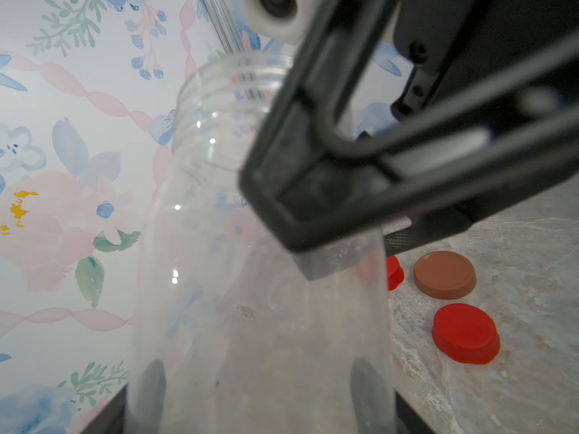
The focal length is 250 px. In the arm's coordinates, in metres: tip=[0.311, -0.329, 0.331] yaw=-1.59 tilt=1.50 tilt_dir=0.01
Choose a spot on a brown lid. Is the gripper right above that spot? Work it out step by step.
Brown lid: pixel (445, 275)
Going straight down, the gripper lands at: (258, 369)
Offset right in the picture ≈ 0.186 m
Offset up in the picture ≈ 0.249 m
Picture right, in the arm's axes = (cos(yaw), sin(yaw)) = (cos(-1.59), sin(-1.59)) = (-0.019, -1.000)
Picture up, in the arm's axes = (-sin(yaw), cos(yaw)) = (1.000, -0.019)
Move = offset right × picture right + offset up × picture up = 0.186 × (-0.019, -1.000) + 0.249 × (1.000, -0.019) = (0.245, -0.191) m
Target = tip + move = (0.311, -0.329) + (0.245, -0.191) = (0.556, -0.520) m
Length of the move = √(0.245² + (-0.191)²) = 0.311 m
Lined up (within 0.02 m)? 0.311 ≥ 0.02, so no
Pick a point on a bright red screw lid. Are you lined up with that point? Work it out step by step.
Bright red screw lid: pixel (465, 336)
Going straight down, the gripper lands at: (258, 369)
Offset right in the picture ≈ 0.152 m
Offset up in the picture ≈ 0.152 m
Picture right, in the arm's axes = (cos(yaw), sin(yaw)) = (cos(-1.59), sin(-1.59)) = (-0.019, -1.000)
Picture up, in the arm's axes = (-sin(yaw), cos(yaw)) = (1.000, -0.019)
Move = offset right × picture right + offset up × picture up = 0.152 × (-0.019, -1.000) + 0.152 × (1.000, -0.019) = (0.149, -0.155) m
Target = tip + move = (0.311, -0.329) + (0.149, -0.155) = (0.460, -0.484) m
Length of the move = √(0.149² + (-0.155)²) = 0.215 m
Lined up (within 0.02 m)? 0.215 ≥ 0.02, so no
